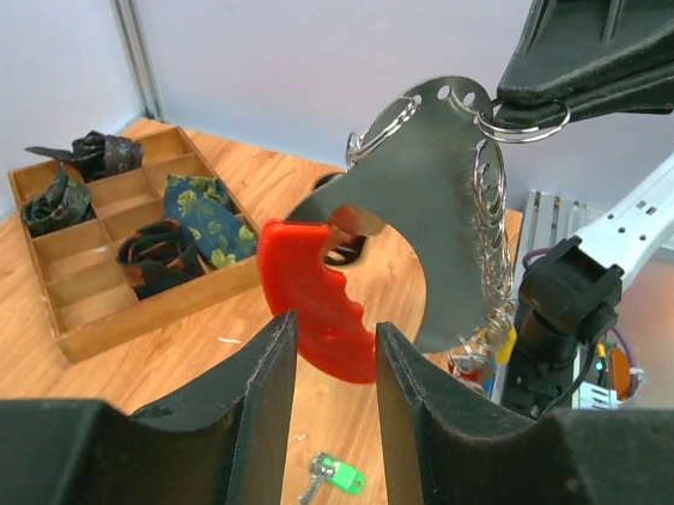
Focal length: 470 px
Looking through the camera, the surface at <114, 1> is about 79 cm away.
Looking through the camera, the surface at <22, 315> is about 55 cm away.
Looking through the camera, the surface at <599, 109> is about 13 cm away.
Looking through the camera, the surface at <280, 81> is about 79 cm away.
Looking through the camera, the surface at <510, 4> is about 60 cm away.
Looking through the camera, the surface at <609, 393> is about 51 cm away.
